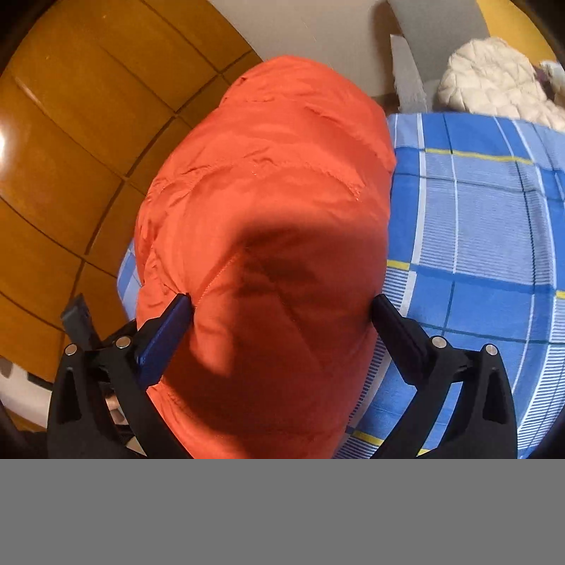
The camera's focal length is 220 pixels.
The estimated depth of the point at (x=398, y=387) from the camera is 13.9 cm.
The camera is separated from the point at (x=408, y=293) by 18.0 cm.
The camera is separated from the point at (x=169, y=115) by 81.3 cm.
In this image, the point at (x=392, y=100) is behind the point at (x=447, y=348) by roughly 96.8 cm.
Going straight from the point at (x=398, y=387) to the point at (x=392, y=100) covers 142.2 cm.
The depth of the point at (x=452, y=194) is 19.1 cm.
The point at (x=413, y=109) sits 36.4 cm from the camera.
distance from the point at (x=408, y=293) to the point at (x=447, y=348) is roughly 13.6 cm
